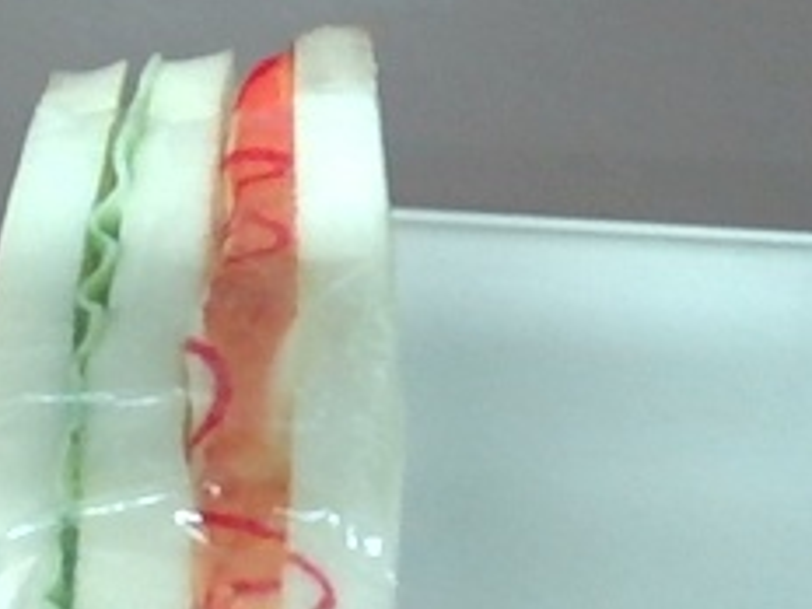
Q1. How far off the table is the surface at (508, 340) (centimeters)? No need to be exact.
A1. 0 centimeters

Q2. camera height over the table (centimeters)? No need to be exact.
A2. 42 centimeters

